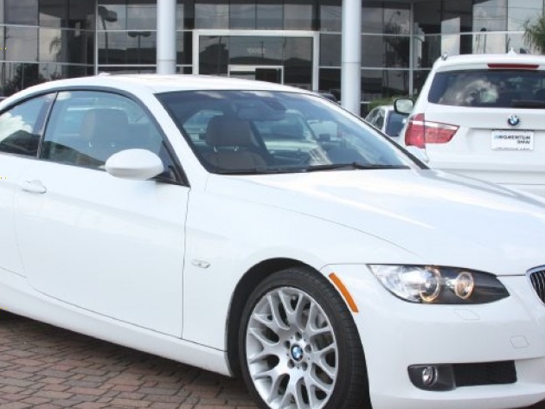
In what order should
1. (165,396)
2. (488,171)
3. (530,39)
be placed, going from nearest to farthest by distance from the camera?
(165,396), (488,171), (530,39)

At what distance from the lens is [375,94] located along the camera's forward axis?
3741 centimetres

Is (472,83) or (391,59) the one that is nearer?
(472,83)

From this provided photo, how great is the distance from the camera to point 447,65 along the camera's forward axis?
8.89 m

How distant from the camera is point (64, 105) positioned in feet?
19.2

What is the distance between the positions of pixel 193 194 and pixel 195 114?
60 cm

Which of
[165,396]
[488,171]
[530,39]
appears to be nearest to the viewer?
[165,396]

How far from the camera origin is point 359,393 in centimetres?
413

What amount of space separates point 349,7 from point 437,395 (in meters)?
31.7

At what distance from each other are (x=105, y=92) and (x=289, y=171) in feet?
4.13

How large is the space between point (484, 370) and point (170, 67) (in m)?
31.5

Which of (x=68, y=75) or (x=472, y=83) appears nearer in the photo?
(x=472, y=83)

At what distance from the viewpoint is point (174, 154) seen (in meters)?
5.03

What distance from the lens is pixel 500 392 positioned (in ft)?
13.3

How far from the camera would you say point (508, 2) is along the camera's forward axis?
118 feet

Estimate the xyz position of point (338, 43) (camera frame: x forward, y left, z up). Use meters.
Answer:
(37.65, -2.49, 6.05)

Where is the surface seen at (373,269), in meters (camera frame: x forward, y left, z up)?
(4.09, -0.41, -0.27)

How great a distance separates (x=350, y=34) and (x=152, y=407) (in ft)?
102

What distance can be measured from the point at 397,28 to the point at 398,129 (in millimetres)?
22418

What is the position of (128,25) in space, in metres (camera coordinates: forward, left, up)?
(37.54, 5.41, 6.72)

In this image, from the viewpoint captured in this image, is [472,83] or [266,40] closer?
[472,83]

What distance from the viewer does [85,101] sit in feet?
18.8

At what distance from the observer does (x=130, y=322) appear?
5.02 m
